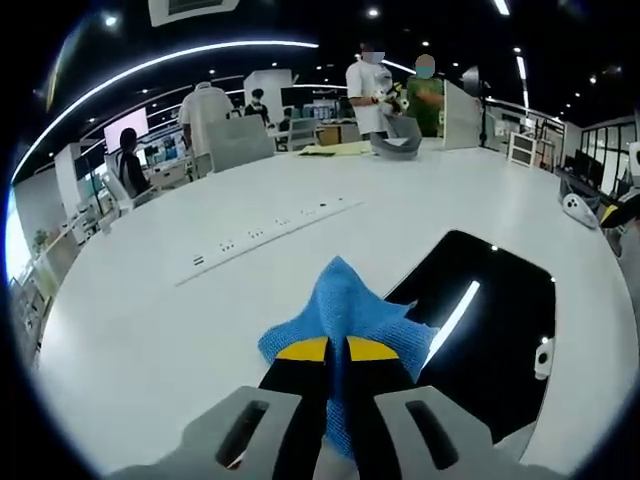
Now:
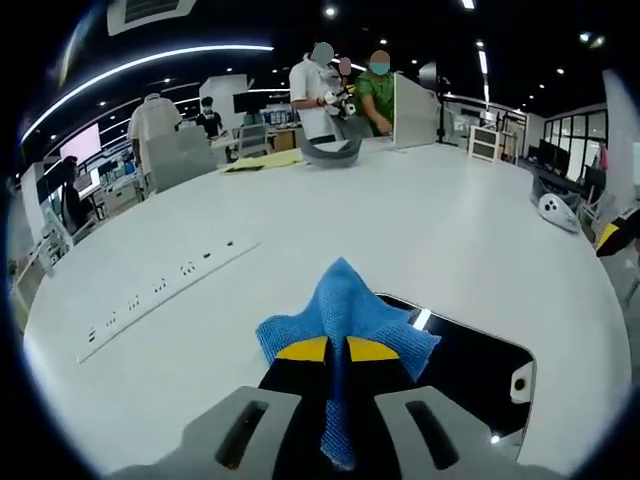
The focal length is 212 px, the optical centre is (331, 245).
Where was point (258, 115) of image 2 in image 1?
[304, 109]
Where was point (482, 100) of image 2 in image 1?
[522, 106]
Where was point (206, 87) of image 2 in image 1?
[251, 80]
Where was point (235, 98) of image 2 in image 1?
[282, 92]
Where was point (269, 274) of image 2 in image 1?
[380, 218]
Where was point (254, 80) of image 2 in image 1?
[299, 75]
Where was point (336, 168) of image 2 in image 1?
[398, 161]
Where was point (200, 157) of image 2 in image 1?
[259, 143]
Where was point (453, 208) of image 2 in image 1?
[495, 196]
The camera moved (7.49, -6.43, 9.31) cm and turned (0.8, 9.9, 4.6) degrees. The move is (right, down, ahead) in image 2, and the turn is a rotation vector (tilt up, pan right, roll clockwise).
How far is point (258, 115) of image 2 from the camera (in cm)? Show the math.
Same point in image 1: (304, 109)
Lens distortion: too large to triangulate
Depth by eye: about 309.7 cm
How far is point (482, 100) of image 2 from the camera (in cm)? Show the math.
Same point in image 1: (522, 106)
Lens distortion: too large to triangulate
Depth by eye: about 387.8 cm
